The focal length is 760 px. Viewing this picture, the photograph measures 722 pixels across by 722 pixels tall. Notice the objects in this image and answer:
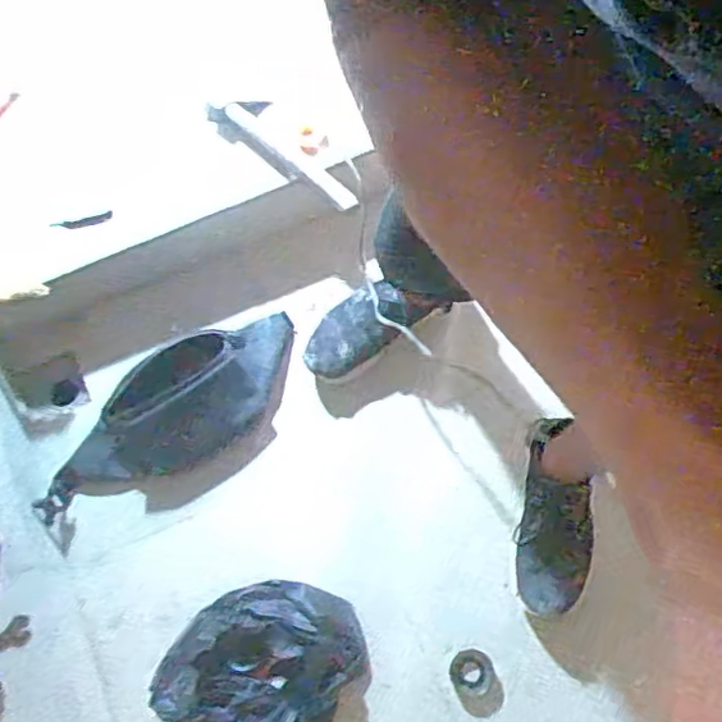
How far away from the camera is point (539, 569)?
42.34 inches

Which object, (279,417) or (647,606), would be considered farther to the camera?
(279,417)

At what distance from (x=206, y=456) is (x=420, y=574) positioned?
14.52 inches

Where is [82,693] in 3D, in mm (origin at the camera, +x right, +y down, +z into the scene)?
(-376, 448, 1028)

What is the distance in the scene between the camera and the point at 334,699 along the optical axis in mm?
1032

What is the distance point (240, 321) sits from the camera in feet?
3.997

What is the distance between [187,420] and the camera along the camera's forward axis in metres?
1.172

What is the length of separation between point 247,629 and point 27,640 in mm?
283

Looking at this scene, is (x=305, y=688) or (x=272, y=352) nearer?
(x=305, y=688)

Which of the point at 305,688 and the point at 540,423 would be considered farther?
the point at 540,423

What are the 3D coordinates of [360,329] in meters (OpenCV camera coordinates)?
(-0.001, -0.049, 1.196)

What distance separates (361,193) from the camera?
1.236 metres

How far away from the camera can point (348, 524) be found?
1128 millimetres

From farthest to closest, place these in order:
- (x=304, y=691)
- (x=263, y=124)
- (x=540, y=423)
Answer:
(x=263, y=124) → (x=540, y=423) → (x=304, y=691)

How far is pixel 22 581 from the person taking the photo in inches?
39.43

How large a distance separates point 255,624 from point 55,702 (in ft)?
0.900

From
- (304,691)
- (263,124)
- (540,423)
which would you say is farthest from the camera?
(263,124)

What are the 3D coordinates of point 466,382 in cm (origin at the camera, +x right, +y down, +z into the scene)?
(16.7, 3.3, 120.3)

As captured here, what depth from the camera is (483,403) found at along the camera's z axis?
1196 millimetres

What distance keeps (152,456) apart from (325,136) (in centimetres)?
58.5

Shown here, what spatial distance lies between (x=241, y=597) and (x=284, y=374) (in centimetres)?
35.2

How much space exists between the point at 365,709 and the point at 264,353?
54.8cm

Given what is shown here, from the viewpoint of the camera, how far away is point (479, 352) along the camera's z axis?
1210 mm
